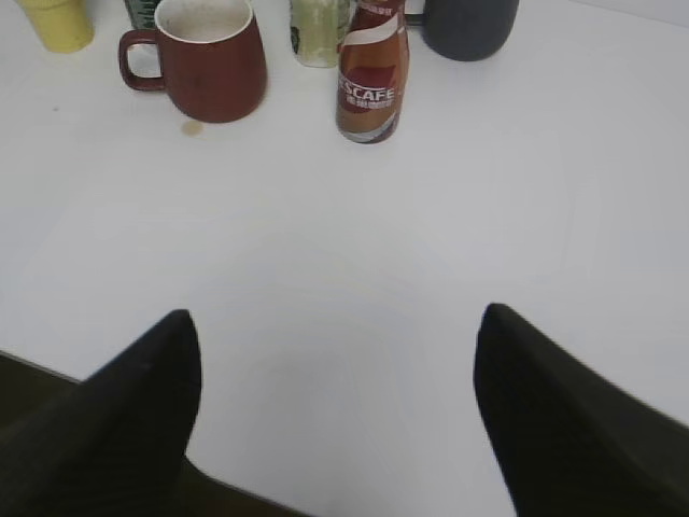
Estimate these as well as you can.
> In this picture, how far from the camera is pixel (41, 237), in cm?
38.9 cm
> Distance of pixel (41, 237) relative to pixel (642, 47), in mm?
580 mm
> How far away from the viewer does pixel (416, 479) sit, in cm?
31.1 cm
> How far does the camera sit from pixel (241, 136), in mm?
453 mm
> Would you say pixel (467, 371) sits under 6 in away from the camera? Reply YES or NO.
NO
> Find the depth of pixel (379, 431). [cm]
32.4 cm
